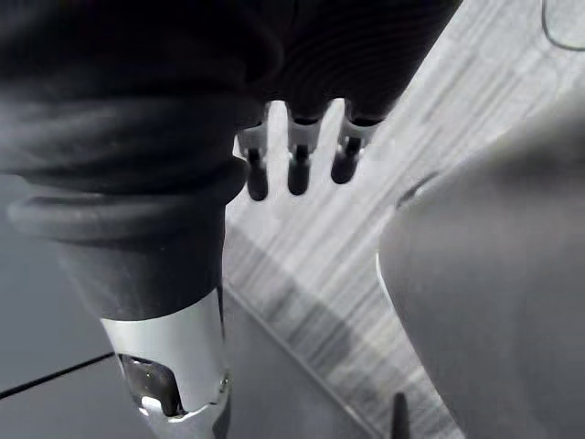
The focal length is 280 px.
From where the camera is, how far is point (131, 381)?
0.068 metres

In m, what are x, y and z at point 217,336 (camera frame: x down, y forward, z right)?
(0.031, 0.080, -0.020)

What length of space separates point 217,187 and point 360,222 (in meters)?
0.550

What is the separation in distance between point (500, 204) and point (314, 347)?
2.000 feet

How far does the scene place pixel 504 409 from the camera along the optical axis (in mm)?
153

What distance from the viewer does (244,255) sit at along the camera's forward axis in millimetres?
733

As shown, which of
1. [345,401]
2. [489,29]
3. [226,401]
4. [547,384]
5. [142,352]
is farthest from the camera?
[345,401]

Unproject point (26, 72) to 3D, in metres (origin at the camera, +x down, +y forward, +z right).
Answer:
(-0.021, 0.035, -0.034)

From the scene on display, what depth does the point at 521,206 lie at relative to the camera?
4.49 inches

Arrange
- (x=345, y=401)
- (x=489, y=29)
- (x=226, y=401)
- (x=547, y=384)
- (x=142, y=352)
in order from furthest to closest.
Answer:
(x=345, y=401) → (x=489, y=29) → (x=547, y=384) → (x=226, y=401) → (x=142, y=352)

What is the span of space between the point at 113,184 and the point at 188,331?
0.040m

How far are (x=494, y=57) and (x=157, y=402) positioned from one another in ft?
2.114

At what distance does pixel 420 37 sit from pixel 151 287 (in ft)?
0.314

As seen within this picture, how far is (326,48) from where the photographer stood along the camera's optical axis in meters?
0.074

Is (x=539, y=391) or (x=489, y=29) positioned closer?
(x=539, y=391)

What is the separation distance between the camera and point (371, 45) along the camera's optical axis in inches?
2.97

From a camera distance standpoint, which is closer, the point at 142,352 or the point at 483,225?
the point at 142,352

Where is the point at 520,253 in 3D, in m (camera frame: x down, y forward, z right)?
(0.010, 0.109, 0.095)

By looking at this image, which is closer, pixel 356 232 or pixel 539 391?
pixel 539 391

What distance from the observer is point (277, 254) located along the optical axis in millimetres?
693

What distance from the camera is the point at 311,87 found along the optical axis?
0.307 feet

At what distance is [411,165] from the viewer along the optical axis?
0.523 m

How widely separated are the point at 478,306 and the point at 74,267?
7.64 inches
